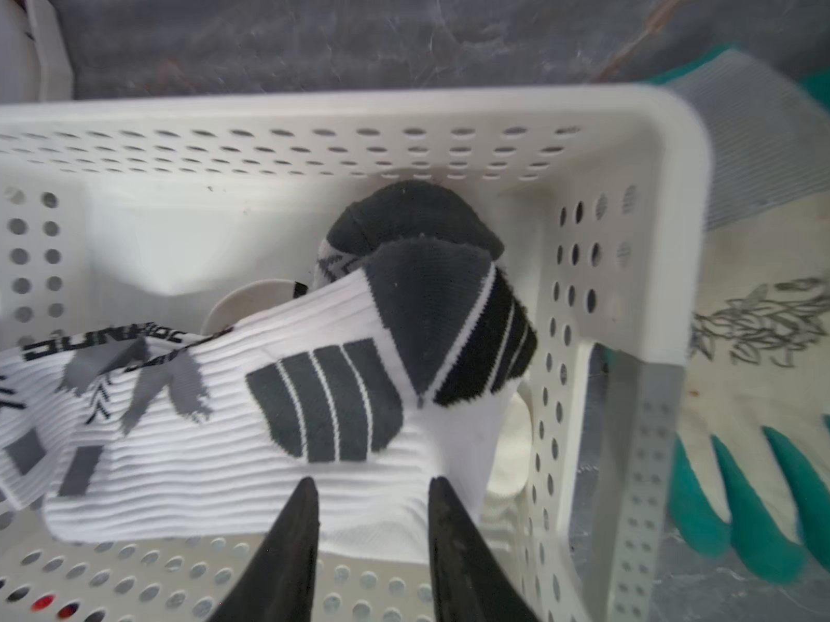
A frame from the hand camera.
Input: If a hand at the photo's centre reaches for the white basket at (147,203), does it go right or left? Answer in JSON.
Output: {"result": "left"}
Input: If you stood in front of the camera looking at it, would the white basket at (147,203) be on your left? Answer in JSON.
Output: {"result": "no"}
